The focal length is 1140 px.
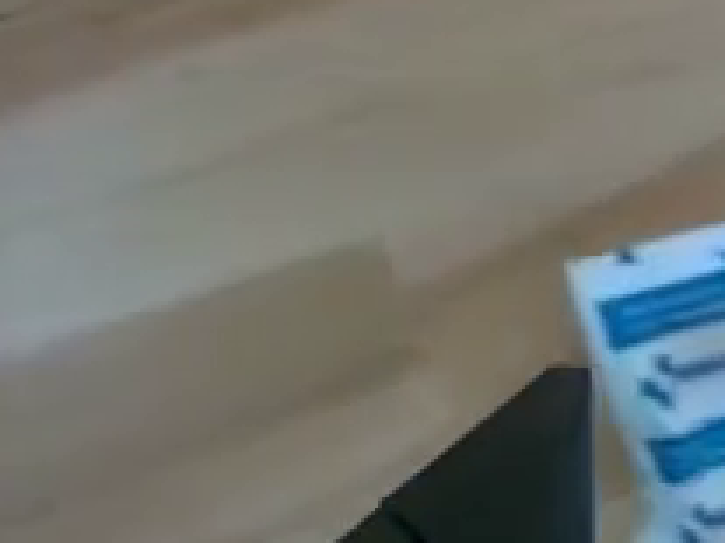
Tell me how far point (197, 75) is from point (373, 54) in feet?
0.067

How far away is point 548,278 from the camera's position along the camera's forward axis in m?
0.139

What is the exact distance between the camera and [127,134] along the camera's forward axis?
14.3 cm

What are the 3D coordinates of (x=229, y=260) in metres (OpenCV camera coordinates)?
(-0.015, -0.001, 0.146)

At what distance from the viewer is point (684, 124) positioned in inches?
5.09

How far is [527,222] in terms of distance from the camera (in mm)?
137

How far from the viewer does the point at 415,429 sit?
0.149 metres

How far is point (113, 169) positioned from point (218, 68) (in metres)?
0.018

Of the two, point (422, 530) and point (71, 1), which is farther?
point (71, 1)

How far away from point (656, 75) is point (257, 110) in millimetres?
47

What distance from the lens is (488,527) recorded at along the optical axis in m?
0.074

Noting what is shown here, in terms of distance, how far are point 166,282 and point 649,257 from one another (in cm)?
5.9

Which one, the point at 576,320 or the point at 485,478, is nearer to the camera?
the point at 485,478

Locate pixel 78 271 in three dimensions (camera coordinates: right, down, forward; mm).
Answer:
(-33, 0, 150)

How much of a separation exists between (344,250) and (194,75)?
26 mm

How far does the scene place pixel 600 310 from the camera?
13.5cm

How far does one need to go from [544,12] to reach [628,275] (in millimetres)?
32

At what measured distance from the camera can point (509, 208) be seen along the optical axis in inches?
5.39

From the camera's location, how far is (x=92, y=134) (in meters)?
0.144

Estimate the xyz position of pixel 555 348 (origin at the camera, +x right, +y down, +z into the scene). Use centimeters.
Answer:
(2.4, 1.0, 14.2)
